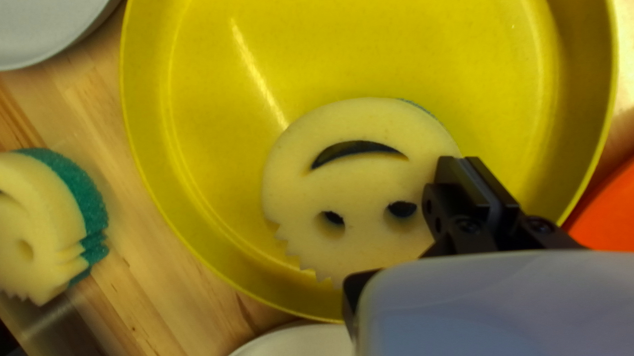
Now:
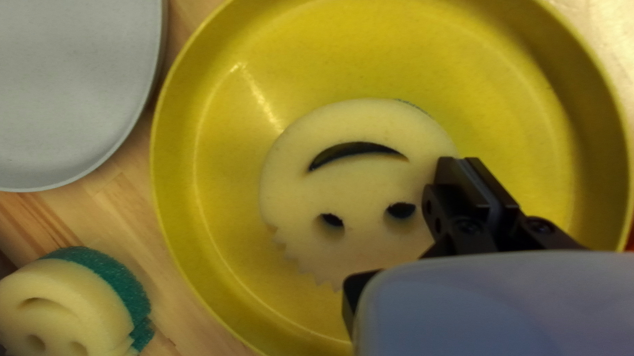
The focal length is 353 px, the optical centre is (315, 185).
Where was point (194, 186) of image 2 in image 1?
[167, 86]
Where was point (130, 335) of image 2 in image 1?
[80, 242]
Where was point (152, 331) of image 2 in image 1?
[108, 248]
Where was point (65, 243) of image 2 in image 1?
[28, 144]
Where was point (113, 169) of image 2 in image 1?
[85, 64]
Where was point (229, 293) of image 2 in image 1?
[190, 206]
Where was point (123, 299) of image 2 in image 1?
[79, 203]
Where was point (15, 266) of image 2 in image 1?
out of view
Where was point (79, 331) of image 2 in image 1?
[26, 226]
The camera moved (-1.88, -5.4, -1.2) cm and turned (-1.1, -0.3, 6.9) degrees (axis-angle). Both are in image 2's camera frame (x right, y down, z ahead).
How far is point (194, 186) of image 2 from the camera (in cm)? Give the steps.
Match in image 1: (167, 86)
Lens distortion: small
Without the rotation = (167, 86) rotated by (1.1, 0.3, -6.9) degrees = (157, 97)
Shift in y = 97 - 186 = -89 px
Pixels from centre = 97 - 185 = -88 px
Depth = (focal length * move down - pixels from centre * move ahead) / shift = (353 * (-5.4) - (-88) * (-1.2)) / (-89) = (-1906.2 - 105.6) / (-89) = -2011.8 / (-89) = 22.6 cm
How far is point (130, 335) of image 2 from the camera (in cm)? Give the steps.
Match in image 1: (80, 242)
Lens distortion: small
Without the rotation = (80, 242) rotated by (1.1, 0.3, -6.9) degrees = (92, 262)
Shift in y = 262 - 335 = -73 px
Pixels from centre = 262 - 185 = 77 px
Depth = (focal length * move down - pixels from centre * move ahead) / shift = (353 * (-5.4) - 77 * (-1.2)) / (-73) = (-1906.2 - (-92.4)) / (-73) = -1813.8 / (-73) = 24.8 cm
